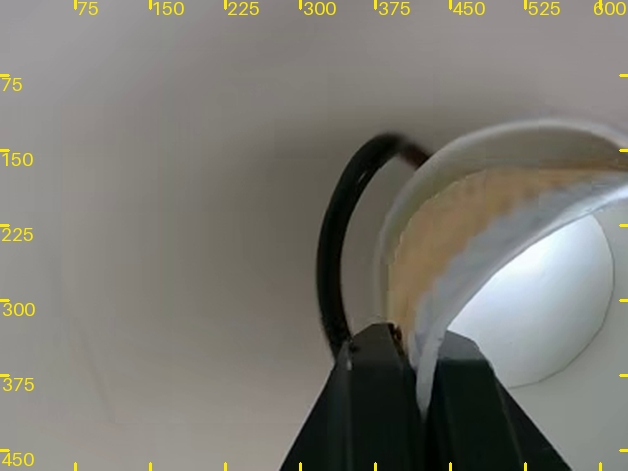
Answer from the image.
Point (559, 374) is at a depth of 170 millimeters.
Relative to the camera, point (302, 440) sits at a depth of 66 millimeters.
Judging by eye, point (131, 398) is 327 millimeters from the camera.
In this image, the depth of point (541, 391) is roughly 170 millimeters.
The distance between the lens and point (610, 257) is 163 millimeters.
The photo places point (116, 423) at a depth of 330 millimeters.
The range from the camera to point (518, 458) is 62 millimeters.
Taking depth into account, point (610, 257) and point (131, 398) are 247 millimeters apart.
